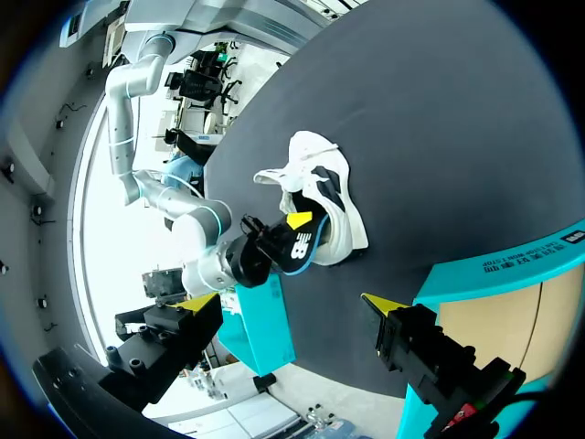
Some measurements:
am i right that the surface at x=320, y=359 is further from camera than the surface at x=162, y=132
no

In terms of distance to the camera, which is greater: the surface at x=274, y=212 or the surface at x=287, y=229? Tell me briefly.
Looks like the surface at x=274, y=212.

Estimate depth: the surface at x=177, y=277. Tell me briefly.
I'd say 2.345 m.

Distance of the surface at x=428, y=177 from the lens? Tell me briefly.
It's 0.243 m away.

